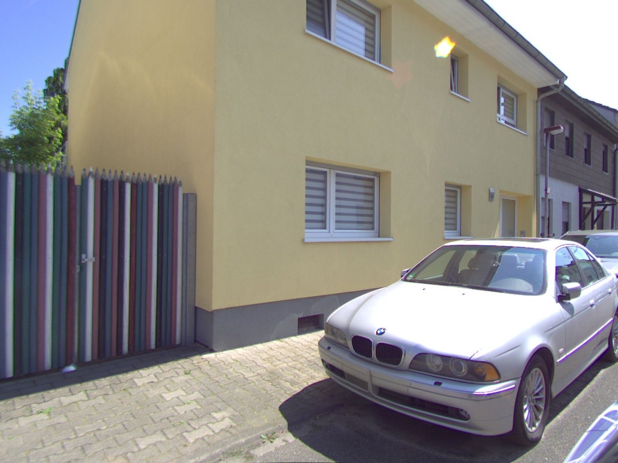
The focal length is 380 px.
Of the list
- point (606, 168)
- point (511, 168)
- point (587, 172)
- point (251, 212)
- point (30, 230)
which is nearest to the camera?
point (30, 230)

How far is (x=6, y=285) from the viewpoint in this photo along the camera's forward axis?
3.52m

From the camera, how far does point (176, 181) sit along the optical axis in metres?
4.79

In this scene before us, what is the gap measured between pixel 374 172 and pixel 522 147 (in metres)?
6.14

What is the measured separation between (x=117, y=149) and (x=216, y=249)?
438cm

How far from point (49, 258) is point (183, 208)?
1.50 meters

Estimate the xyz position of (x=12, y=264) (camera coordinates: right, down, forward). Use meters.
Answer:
(-2.76, 0.29, 3.53)

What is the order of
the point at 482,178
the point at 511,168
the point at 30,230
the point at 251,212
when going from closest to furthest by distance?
the point at 30,230 → the point at 251,212 → the point at 482,178 → the point at 511,168

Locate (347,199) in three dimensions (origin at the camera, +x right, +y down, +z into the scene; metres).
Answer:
(0.66, -0.53, 6.55)

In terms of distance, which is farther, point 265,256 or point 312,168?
point 312,168

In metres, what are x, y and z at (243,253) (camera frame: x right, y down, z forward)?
(-0.82, 0.26, 4.76)

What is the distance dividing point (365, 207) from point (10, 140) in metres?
11.0

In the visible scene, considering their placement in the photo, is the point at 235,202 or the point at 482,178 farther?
the point at 482,178

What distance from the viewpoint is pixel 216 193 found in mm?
4499

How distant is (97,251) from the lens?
13.3 ft

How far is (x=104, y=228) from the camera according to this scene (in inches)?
161

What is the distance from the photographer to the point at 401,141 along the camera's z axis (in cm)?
689

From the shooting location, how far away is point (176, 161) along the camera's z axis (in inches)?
210

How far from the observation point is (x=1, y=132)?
12.8m

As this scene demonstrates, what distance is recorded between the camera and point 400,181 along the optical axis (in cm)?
689

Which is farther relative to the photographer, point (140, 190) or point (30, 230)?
point (140, 190)

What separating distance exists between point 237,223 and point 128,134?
372 centimetres

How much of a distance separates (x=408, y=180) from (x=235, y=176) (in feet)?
11.9
